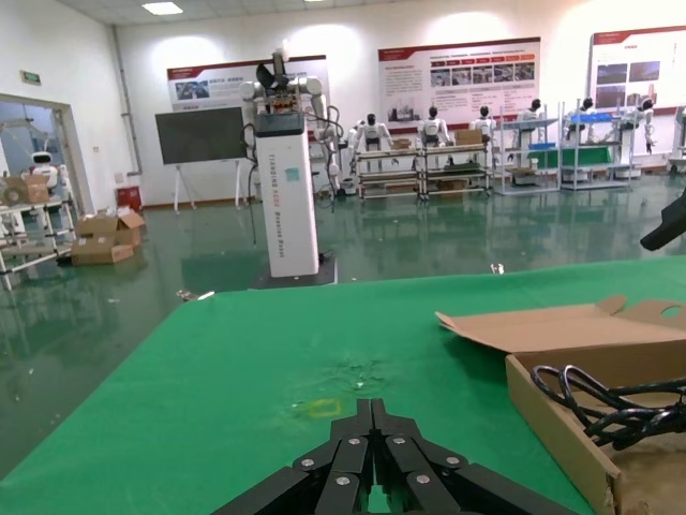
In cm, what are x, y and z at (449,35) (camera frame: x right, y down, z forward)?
(161.3, -322.8, 614.5)

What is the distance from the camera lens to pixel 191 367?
0.635m

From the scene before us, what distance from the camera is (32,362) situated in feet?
8.158

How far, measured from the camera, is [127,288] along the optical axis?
3540 mm

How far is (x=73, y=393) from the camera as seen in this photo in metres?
2.153

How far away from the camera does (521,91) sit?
20.678 ft

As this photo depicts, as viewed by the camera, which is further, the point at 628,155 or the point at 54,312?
the point at 628,155

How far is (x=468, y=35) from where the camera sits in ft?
20.125

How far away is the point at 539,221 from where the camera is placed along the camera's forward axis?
430.8cm

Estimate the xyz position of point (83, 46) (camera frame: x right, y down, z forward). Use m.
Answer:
(-3.612, -2.932, 5.843)

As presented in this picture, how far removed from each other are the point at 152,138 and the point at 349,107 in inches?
125.46

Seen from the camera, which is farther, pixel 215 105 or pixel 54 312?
pixel 215 105

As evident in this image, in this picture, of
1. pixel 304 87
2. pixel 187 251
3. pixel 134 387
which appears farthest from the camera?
pixel 187 251

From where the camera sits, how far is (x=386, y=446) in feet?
0.459

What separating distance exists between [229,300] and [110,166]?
6519mm

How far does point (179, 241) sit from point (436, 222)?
2871mm

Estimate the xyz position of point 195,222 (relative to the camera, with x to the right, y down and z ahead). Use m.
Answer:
(-1.922, -0.436, 5.591)

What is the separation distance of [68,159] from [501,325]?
6.665 m

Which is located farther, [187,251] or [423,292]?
[187,251]

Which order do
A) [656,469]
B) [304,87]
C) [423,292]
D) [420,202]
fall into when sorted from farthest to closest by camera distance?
[420,202]
[304,87]
[423,292]
[656,469]

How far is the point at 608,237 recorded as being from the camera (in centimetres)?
371.5

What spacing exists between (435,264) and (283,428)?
9.790 ft

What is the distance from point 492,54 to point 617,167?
242.4 cm
